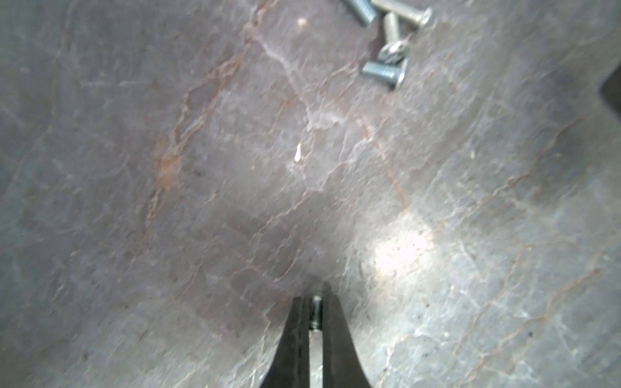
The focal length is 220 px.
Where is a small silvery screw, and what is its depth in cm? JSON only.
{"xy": [395, 50], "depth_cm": 8.1}
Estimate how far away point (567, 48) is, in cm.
8.7
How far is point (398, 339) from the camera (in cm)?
9.9
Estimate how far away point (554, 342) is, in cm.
10.0
